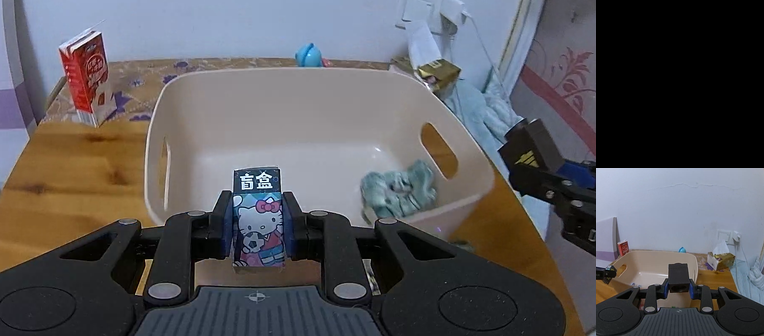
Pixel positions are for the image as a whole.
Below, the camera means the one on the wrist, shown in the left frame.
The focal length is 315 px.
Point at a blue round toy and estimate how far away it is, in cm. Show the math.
Position in the image: (309, 55)
Opposite edges: (295, 55), (321, 55)
Span in pixels = 321 - 295 = 26 px
Physical span ≈ 4.5 cm
Depth = focal length · physical span / span in pixels = 315 · 4.5 / 26 = 54.5 cm
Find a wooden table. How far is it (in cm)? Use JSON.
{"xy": [60, 176], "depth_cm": 34.5}
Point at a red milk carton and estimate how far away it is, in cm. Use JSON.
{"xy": [87, 77], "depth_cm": 37.9}
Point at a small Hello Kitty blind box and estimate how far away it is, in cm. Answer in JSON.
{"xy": [258, 219], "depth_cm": 13.2}
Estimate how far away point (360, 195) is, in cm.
35.4
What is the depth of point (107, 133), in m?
0.417
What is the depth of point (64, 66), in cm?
36.7
